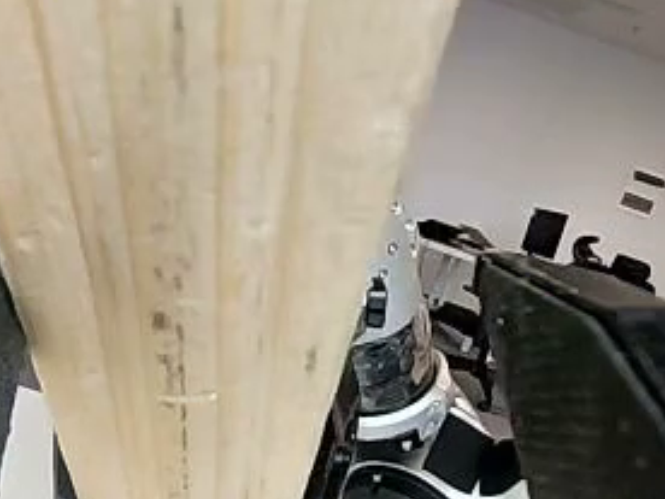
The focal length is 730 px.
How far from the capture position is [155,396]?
3.64 inches

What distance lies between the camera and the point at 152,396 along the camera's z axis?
0.304 ft

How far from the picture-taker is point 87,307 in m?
0.080

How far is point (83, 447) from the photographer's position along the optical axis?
10.4 centimetres

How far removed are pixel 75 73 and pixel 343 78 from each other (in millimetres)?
23

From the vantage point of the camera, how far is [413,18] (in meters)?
0.060

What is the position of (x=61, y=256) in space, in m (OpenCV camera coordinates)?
(-0.028, 0.001, 0.074)

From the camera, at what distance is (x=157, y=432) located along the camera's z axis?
0.099 metres

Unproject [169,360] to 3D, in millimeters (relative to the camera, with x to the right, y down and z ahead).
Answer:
(-20, 13, 87)

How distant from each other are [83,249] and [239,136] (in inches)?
0.86

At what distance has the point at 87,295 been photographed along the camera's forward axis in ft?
0.256

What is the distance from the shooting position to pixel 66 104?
0.060 m

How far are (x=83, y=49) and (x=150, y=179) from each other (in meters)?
0.014

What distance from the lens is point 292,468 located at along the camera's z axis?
0.114 m

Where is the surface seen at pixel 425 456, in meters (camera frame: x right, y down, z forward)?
(0.045, 0.103, 0.376)
